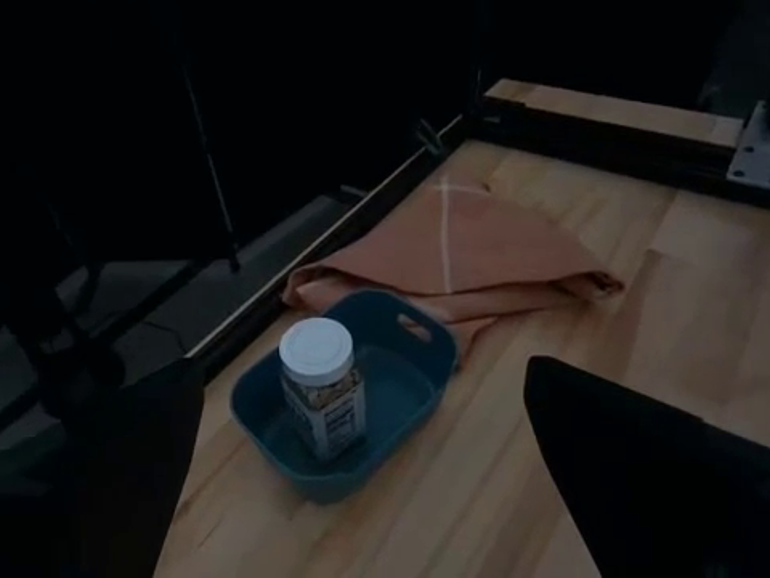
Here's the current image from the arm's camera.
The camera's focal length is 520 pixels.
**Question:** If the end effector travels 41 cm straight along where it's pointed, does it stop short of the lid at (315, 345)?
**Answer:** no

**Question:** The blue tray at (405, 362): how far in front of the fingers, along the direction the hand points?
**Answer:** 28.3 cm

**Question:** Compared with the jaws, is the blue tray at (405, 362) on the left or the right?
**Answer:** right

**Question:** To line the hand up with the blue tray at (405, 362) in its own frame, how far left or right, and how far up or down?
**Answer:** 5.7 cm right and 14.1 cm down

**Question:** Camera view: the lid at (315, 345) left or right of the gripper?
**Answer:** left

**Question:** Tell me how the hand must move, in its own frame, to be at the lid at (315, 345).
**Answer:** 1.4 cm left, 8.2 cm down and 18.9 cm forward

